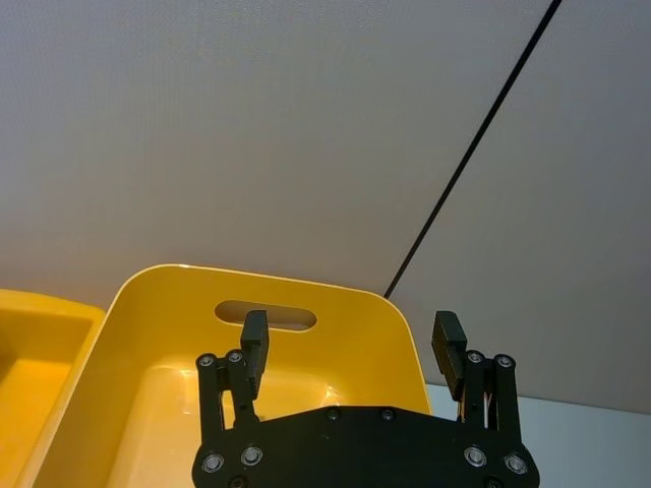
The range offset of the spot at (631, 336) beyond the spot at (172, 93) is 14 centimeters.
Between the spot at (632, 212) and the spot at (259, 306), the greater distance from the camera belongs to the spot at (259, 306).
In camera coordinates, the spot at (408, 425) has a depth of 12 centimeters.
The spot at (555, 217) lies at roughly 26 centimeters from the camera.
